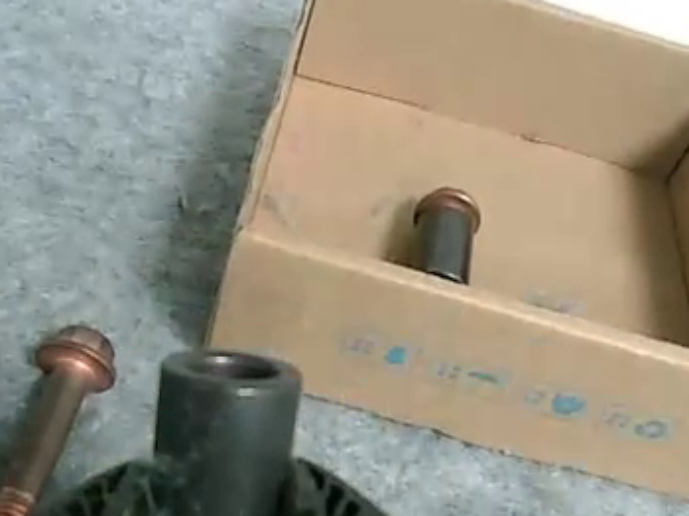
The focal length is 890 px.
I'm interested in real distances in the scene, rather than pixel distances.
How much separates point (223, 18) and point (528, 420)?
8.12 inches

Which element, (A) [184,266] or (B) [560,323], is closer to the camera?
(B) [560,323]

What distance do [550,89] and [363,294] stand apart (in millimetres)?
158

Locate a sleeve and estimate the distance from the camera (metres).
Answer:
[225,436], 0.111 metres

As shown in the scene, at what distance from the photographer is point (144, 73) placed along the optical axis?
12.42 inches

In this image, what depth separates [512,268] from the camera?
0.960 ft

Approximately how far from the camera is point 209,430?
0.111 metres

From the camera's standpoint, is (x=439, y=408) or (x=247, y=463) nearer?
(x=247, y=463)

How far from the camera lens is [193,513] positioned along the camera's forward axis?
0.366 ft

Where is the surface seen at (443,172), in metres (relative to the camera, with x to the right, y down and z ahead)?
(0.035, -0.030, 0.319)

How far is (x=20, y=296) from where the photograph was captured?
0.757 feet

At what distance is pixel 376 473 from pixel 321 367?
0.099 ft

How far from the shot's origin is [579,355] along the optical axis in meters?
0.211

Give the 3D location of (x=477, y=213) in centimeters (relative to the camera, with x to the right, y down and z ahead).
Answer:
(4.1, -1.3, 28.1)

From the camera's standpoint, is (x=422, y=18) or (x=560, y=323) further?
(x=422, y=18)

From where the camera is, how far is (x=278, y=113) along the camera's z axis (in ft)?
0.813

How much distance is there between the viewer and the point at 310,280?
0.204 meters

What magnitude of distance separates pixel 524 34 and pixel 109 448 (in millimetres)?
203
